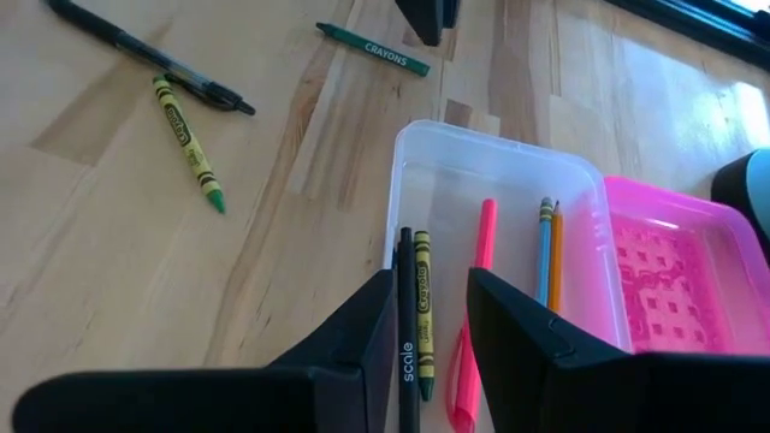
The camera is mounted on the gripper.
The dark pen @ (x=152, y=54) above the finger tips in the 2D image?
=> Yes.
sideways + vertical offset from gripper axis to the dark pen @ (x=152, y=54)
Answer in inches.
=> It needs 6 inches left and 3 inches up.
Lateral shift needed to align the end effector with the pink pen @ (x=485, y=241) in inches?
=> Should be 2 inches right.
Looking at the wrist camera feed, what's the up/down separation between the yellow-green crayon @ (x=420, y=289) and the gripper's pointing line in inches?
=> Just 2 inches down.
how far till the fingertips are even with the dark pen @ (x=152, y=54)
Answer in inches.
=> Still 6 inches.
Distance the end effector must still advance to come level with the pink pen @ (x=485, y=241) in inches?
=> 5 inches from the fingertips.
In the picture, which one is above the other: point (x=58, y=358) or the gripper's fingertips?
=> The gripper's fingertips appear above point (x=58, y=358) in the picture.
